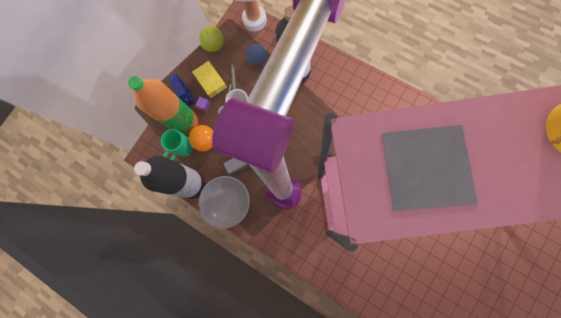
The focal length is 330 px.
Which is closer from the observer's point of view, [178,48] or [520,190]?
[520,190]

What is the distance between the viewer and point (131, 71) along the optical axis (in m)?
1.263

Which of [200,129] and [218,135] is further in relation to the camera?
[200,129]

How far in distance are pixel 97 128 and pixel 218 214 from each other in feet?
2.119

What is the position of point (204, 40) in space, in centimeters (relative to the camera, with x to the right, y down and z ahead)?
(-24.1, -37.3, 104.4)

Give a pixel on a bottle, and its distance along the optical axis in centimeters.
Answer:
(163,105), 83.3 centimeters

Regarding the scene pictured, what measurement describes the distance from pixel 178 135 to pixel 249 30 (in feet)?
1.391

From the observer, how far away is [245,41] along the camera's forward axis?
110.2 cm

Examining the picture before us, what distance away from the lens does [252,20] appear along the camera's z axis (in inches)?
42.16

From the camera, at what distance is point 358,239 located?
0.414 m

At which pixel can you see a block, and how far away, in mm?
[203, 104], 1039 mm

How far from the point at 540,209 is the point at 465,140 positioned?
0.387ft

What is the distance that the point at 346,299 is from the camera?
36.33 inches

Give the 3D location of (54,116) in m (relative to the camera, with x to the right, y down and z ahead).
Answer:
(-0.728, -0.137, 1.065)

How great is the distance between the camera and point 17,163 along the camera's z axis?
183.0cm

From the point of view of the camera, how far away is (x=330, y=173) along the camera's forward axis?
27.82 inches

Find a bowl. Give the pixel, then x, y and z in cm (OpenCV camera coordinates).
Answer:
[223,202], at (-17.1, 13.1, 100.1)

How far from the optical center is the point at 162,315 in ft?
2.306

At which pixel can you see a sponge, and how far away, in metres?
[210, 79], 1.048 metres

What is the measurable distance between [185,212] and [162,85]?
989mm

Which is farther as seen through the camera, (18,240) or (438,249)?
(438,249)
